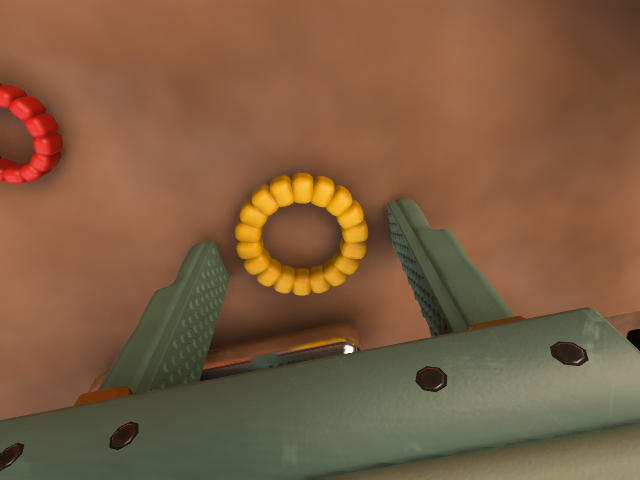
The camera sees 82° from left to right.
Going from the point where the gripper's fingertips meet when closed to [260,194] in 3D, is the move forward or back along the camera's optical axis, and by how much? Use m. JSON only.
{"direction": "back", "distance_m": 0.020}

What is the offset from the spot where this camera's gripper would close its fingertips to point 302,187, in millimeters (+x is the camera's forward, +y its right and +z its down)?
(-21, 0, -19)

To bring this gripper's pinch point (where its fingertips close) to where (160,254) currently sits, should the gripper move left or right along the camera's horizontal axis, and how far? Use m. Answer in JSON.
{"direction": "left", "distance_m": 0.060}

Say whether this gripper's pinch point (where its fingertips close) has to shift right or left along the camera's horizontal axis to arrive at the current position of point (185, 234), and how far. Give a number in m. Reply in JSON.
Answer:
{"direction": "left", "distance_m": 0.048}

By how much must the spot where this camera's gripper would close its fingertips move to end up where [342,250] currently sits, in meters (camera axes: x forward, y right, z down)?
(-0.006, 0.015, 0.003)

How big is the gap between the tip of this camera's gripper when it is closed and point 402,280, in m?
0.048

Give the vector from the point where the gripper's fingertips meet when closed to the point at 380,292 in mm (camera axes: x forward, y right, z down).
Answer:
(15, 34, 23)

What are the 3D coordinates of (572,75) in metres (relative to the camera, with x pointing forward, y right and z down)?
(0.127, 0.087, -0.056)

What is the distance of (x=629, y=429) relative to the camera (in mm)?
46

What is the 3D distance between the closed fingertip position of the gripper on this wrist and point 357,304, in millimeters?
41

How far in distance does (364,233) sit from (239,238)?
48 millimetres

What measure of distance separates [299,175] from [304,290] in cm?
4.8

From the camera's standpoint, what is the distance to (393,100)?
0.420ft

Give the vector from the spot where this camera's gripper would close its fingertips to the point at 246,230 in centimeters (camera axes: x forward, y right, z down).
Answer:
(-1.4, -2.1, -0.4)

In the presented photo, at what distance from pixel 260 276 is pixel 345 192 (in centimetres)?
4.8

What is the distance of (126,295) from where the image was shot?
0.531 ft

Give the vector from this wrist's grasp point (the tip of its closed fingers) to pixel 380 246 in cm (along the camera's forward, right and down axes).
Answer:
(0.3, 3.2, 0.2)

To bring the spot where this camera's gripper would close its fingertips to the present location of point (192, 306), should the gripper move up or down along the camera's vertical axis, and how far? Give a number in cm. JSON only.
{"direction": "down", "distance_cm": 2.0}

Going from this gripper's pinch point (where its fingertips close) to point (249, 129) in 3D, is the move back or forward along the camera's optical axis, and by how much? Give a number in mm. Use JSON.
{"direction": "back", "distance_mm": 22}

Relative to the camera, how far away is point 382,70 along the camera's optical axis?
0.404 ft
